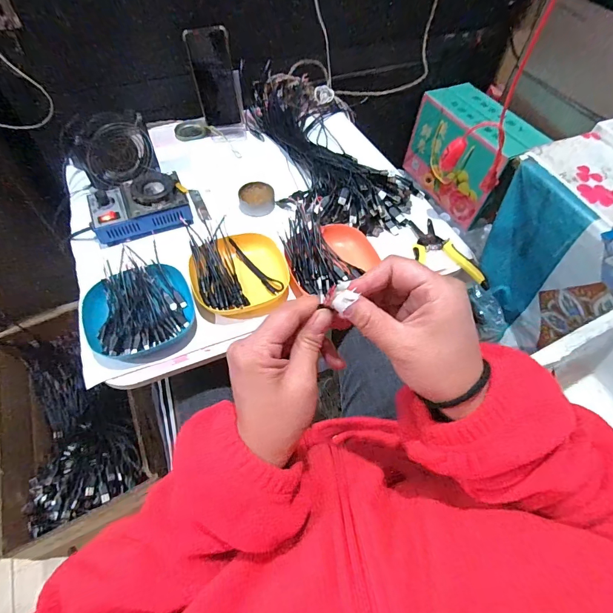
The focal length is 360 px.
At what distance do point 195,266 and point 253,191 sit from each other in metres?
0.193

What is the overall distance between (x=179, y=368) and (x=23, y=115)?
566mm

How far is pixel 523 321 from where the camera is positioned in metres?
0.887

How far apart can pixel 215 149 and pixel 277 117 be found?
0.159 meters

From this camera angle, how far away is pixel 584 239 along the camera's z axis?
645 millimetres

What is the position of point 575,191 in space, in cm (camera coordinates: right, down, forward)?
(49.5, -21.3, 67.0)

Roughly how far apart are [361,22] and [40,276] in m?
1.060

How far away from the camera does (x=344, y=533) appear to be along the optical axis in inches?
10.35

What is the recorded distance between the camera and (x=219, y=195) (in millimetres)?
666

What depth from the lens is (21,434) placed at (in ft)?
2.504

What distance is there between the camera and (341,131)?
0.787m

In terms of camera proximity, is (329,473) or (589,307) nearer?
(329,473)

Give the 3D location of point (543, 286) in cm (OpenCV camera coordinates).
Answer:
(51.5, -4.4, 79.0)

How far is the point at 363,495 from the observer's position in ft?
1.010

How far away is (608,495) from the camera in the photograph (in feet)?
0.877

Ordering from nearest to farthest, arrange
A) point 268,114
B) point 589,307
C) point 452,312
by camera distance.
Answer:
point 452,312 → point 589,307 → point 268,114

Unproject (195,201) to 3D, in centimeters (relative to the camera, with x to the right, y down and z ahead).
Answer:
(-19.8, -18.8, 65.2)

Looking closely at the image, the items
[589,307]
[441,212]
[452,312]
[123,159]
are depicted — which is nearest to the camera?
[452,312]

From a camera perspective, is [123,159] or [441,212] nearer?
[123,159]

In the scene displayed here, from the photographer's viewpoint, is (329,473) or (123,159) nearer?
(329,473)

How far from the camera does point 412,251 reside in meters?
0.595

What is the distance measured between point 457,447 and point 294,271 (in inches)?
13.46

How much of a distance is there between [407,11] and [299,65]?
0.301 meters
